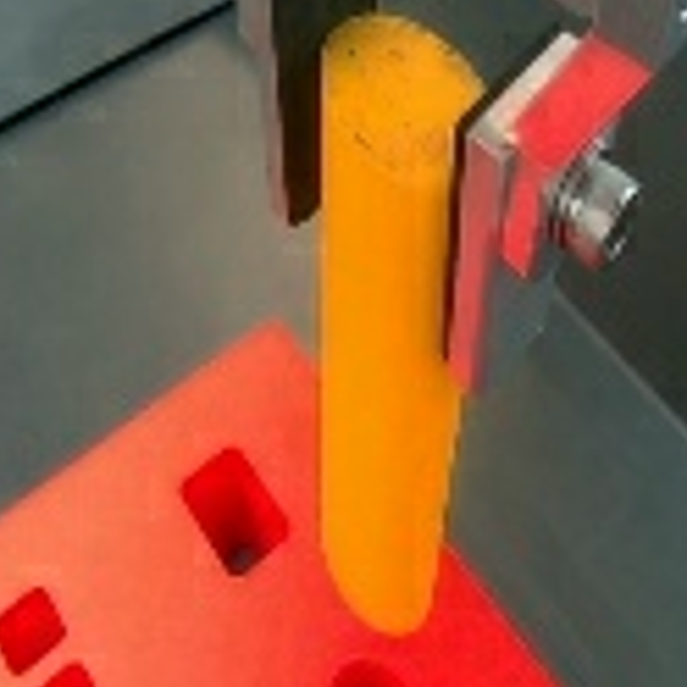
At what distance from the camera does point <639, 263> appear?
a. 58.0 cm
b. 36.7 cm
b
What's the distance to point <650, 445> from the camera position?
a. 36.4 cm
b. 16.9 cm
a
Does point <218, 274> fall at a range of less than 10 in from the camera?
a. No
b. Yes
a
